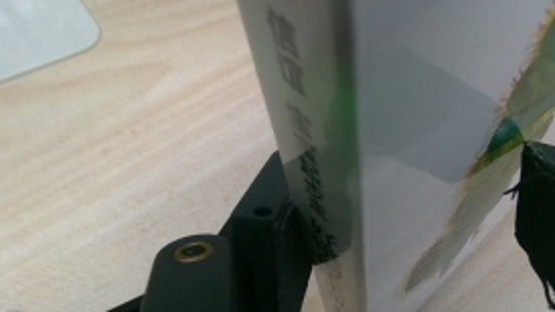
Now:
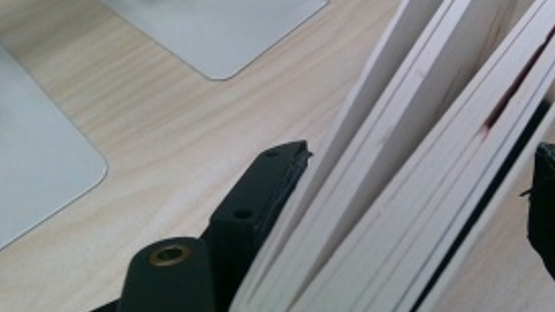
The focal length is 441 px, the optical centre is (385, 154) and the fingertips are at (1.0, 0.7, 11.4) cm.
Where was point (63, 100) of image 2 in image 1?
out of view
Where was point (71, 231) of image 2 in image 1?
[48, 92]
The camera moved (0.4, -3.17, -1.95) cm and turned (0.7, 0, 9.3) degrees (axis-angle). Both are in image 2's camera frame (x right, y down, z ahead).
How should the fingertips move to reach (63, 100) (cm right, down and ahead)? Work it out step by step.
In image 1: out of view, so can't triangulate
Estimated depth: about 20.8 cm
Right of the camera = (x - centre x) * depth / focal length = (63 - 385) * 20.8 / 441 = -15.2 cm
Down from the camera = (y - centre y) * depth / focal length = (100 - 154) * 20.8 / 441 = -2.5 cm
Offset = (right, down, depth) - fingertips = (-15.2, -2.5, 20.8) - (1.0, 0.7, 11.4) = (-16.2, -3.2, 9.4) cm
Between the fingers? no
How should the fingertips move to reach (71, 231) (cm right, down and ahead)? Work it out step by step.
In image 1: (48, 92)
Lens distortion: small
With the camera's turn undone = (48, 92) rotated by (-0.7, 0, -9.3) degrees = (43, 153)
Disparity in y = 153 - 231 = -78 px
Pixels from centre = 153 - 154 = -1 px
Depth = (focal length * move down - pixels from centre * move ahead) / disparity = (441 * (-3.17) - (-1) * (-1.95)) / (-78) = (-1397.97 - 1.95) / (-78) = -1399.92 / (-78) = 17.9 cm
Right of the camera: about -12.9 cm
Down from the camera: about 3.2 cm
Offset = (right, down, depth) - fingertips = (-12.9, 3.2, 17.9) - (1.0, 0.7, 11.4) = (-13.9, 2.5, 6.5) cm
Between the fingers? no
